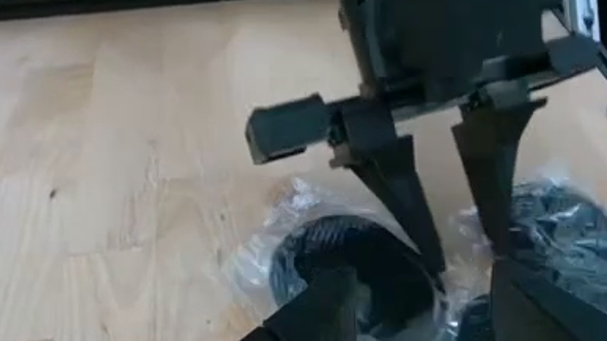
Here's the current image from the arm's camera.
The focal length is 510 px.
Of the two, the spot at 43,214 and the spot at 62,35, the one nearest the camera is the spot at 43,214.
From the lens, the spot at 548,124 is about 33.3 cm away.
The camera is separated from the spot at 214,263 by 27.9 cm.
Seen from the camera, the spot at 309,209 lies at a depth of 29.8 cm.
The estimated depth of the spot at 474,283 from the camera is 25.8 cm.
